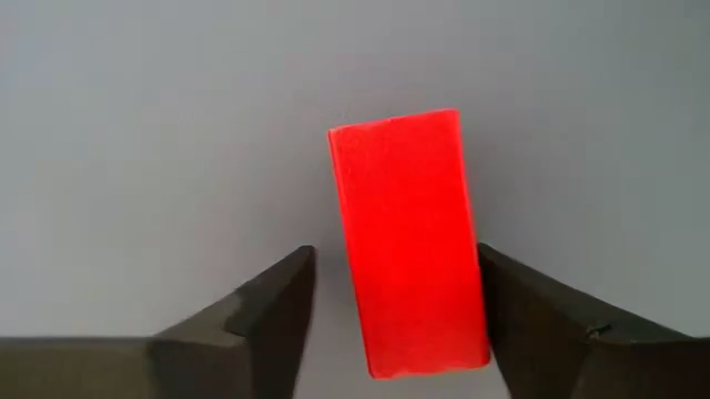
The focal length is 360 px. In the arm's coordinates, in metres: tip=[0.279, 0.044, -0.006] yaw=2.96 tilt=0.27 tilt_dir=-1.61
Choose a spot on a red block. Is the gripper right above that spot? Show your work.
Red block: pixel (408, 238)
Going straight down, the gripper lands at: (391, 265)
Gap right in the image ≈ 0.004 m
Gap up in the image ≈ 0.013 m
Image right, in the arm's axes = (cos(yaw), sin(yaw)) = (cos(2.96), sin(2.96)) = (-0.984, 0.181)
Image up, in the arm's axes = (-sin(yaw), cos(yaw)) = (-0.181, -0.984)
Move = gap right × image right + gap up × image up = 0.004 × (-0.984, 0.181) + 0.013 × (-0.181, -0.984) = (-0.006, -0.012) m
Goal = tip + move = (0.279, 0.044) + (-0.006, -0.012) = (0.273, 0.032) m
Length of the move = √((-0.006)² + (-0.012)²) = 0.013 m
Lined up (within 0.02 m)? 0.013 < 0.02, so yes
